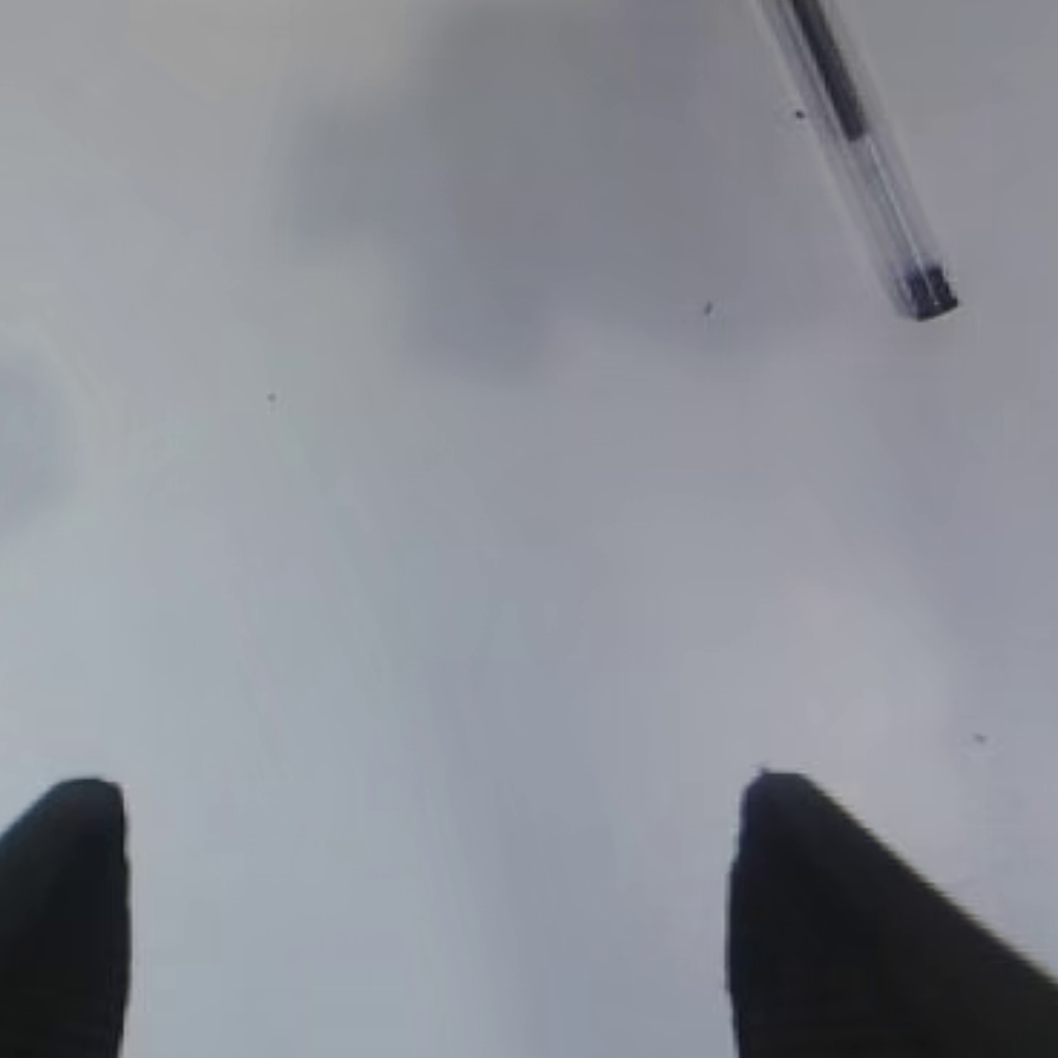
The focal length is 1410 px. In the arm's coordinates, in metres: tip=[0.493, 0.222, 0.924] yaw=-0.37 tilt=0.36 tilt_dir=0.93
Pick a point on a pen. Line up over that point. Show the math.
Pen: at (812, 21)
Spot straight below the gripper: (342, 658)
Gap right in the image ≈ 0.086 m
Gap up in the image ≈ 0.120 m
Image right, in the arm's axes = (cos(yaw), sin(yaw)) = (cos(-0.37), sin(-0.37)) = (0.932, -0.362)
Image up, in the arm's axes = (-sin(yaw), cos(yaw)) = (0.362, 0.932)
Move = gap right × image right + gap up × image up = 0.086 × (0.932, -0.362) + 0.120 × (0.362, 0.932) = (0.124, 0.081) m
Goal = tip + move = (0.493, 0.222) + (0.124, 0.081) = (0.617, 0.303) m
Length of the move = √(0.124² + 0.081²) = 0.148 m
Lined up before moving (within 0.02 m)? 0.148 ≥ 0.02, so no
